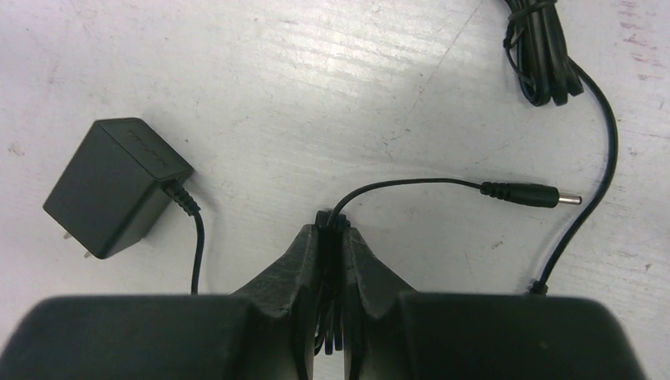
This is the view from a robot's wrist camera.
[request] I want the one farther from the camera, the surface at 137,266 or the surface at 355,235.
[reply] the surface at 137,266
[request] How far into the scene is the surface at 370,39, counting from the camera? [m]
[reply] about 0.131 meters
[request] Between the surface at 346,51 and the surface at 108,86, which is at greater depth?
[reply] the surface at 108,86
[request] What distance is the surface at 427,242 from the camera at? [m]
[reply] about 0.146 meters
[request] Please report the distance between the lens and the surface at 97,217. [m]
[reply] about 0.144 meters
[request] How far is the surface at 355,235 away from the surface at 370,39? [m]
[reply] about 0.072 meters
